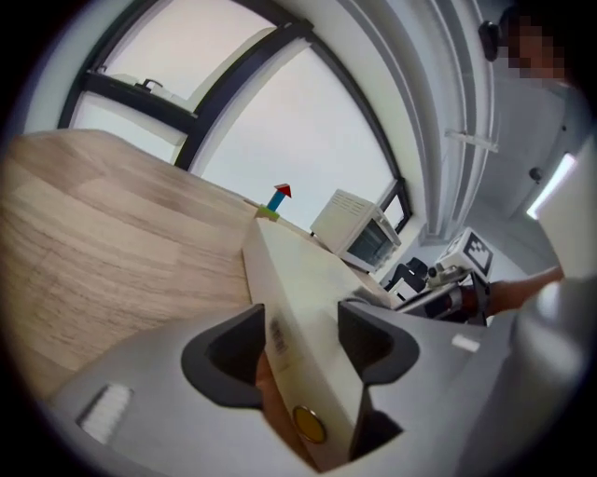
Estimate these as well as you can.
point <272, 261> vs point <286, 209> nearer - Point <272, 261>.
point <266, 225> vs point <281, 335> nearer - Point <281, 335>.
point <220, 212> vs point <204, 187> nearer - Point <220, 212>.
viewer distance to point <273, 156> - 778 millimetres.
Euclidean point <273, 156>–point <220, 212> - 660 millimetres.
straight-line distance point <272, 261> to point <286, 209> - 915 millimetres.
